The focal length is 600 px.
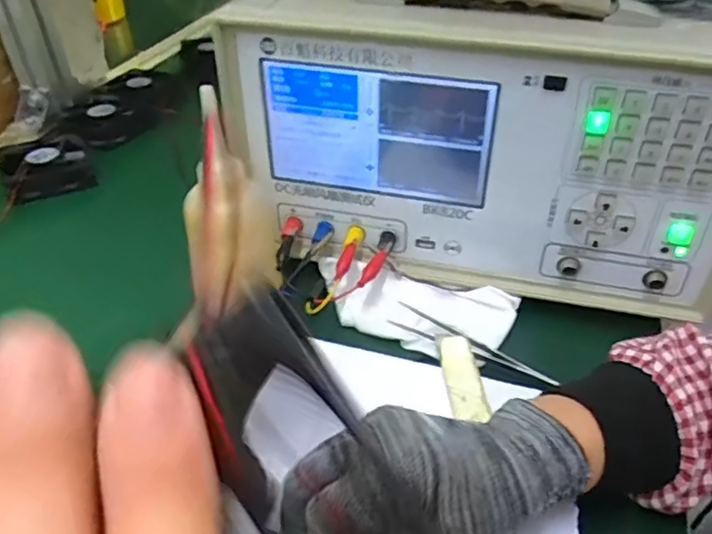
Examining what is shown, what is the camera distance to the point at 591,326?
0.430 m

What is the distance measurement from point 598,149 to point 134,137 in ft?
1.692

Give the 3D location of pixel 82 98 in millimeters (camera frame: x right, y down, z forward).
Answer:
(-318, -196, 716)

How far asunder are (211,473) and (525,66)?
315 mm

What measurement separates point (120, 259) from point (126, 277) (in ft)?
0.067

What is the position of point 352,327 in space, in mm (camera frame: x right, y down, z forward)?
(-2, 43, 434)

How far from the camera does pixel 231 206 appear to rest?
411 mm

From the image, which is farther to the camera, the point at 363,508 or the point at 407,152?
the point at 407,152

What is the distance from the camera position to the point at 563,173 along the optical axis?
1.259 ft

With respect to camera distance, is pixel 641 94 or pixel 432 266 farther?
pixel 432 266

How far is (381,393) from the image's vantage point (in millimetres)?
407

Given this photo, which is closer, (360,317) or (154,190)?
(360,317)

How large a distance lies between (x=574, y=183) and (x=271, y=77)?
21.3 cm

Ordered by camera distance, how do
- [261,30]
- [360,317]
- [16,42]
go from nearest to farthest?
[261,30] < [360,317] < [16,42]

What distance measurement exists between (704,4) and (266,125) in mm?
308

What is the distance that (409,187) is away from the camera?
1.398ft

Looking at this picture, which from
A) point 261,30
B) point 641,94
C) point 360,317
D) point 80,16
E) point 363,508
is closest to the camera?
point 363,508

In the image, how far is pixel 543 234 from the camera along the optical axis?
16.40 inches

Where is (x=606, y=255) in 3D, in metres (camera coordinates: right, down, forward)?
(0.175, -0.008, 0.411)

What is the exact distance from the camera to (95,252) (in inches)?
25.50

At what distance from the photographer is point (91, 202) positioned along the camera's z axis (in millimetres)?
638

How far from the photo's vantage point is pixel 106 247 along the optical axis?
2.139ft
